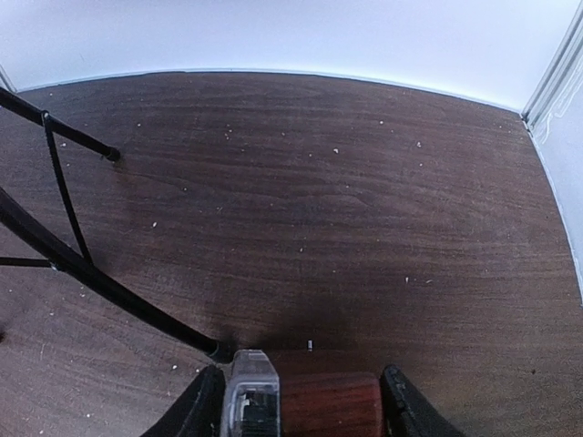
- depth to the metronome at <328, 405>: 7 centimeters
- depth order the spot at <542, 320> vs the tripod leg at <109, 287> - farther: The spot at <542, 320>
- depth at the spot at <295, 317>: 26 centimeters
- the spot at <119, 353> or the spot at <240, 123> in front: The spot at <119, 353>
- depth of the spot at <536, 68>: 38 centimeters
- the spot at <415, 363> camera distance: 24 centimeters
